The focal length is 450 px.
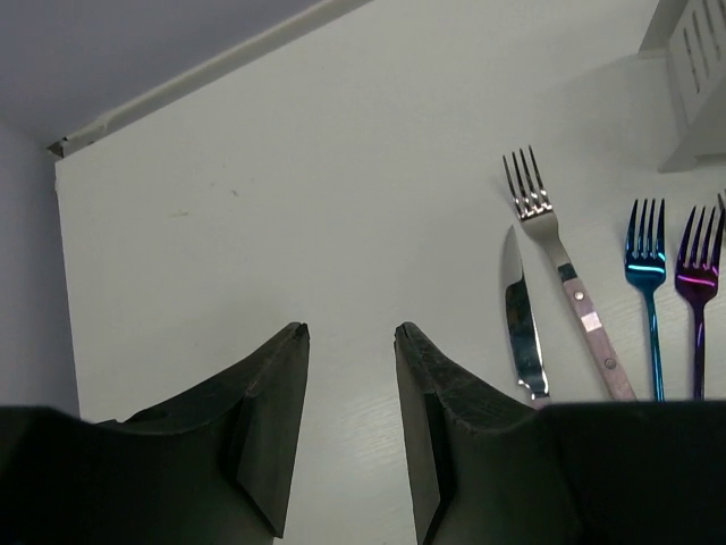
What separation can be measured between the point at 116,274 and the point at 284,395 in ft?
1.166

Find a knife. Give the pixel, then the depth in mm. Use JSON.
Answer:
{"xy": [518, 324], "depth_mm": 299}

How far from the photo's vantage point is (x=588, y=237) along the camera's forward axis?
0.307 m

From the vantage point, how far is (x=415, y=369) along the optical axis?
0.097 meters

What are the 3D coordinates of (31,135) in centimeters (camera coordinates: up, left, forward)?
(15.6, 36.6, 47.9)

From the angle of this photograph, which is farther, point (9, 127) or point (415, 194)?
point (9, 127)

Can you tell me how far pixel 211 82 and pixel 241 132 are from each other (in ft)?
0.262

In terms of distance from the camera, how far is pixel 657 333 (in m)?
0.277

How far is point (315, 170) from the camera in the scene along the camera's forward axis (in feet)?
1.245

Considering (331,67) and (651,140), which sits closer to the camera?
(651,140)

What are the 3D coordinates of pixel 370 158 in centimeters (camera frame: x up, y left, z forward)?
(10.0, -0.3, 37.0)

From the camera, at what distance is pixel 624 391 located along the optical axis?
0.886 ft

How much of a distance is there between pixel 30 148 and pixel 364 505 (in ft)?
1.641

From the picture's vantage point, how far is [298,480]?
1.000 ft

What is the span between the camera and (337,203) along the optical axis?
0.364 metres

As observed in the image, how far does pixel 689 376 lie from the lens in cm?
26.8

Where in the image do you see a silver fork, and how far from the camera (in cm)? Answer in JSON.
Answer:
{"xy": [553, 234], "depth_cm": 31.3}

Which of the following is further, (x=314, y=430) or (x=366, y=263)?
(x=366, y=263)

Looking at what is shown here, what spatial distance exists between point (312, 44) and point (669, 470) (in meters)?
0.466
